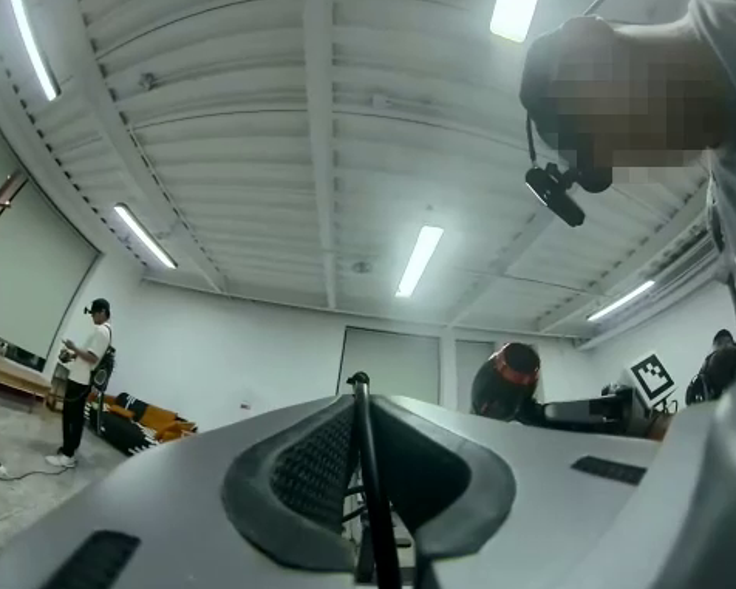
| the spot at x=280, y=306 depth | 144.3 in |
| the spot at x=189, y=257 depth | 102.9 in |
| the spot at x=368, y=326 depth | 148.1 in |
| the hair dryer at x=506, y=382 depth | 10.5 in |
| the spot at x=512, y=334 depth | 154.2 in |
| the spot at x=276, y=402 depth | 118.1 in |
